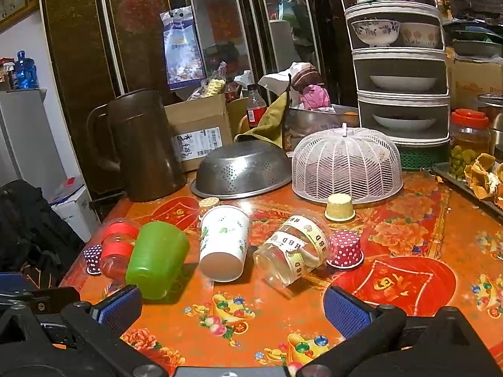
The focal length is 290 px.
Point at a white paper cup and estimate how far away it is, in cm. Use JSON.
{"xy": [225, 225], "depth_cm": 33.7}
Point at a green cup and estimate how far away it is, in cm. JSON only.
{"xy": [161, 246], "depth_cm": 32.8}
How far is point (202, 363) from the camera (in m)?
0.241
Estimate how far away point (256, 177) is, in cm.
55.9
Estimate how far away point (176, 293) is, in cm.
33.7
